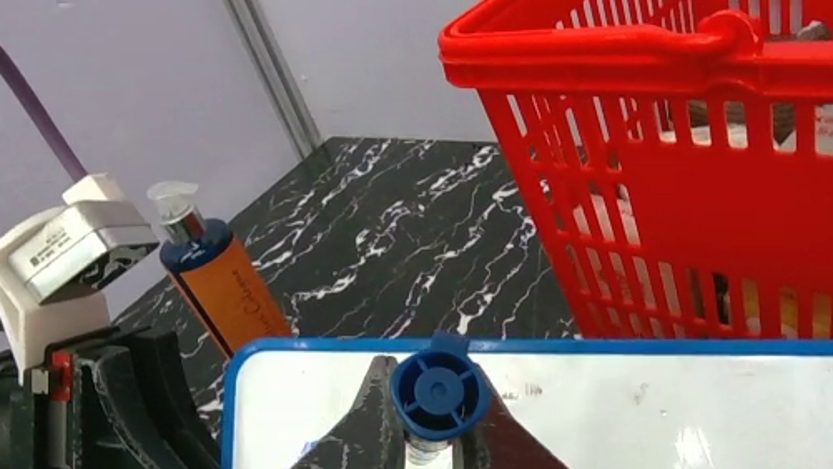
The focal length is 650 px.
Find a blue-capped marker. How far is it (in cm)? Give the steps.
Location: (439, 388)
Edge pixels: (422, 351), (459, 435)
Span in the image = sqrt((459 - 422)^2 + (435 - 351)^2) = 92 px
True span ≈ 1.3 cm
Distance from the camera = focal length * true span / span in the image = 650 * 1.3 / 92 = 9.2 cm
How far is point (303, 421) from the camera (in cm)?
28.4
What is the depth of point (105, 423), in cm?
26.1
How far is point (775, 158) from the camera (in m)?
0.265
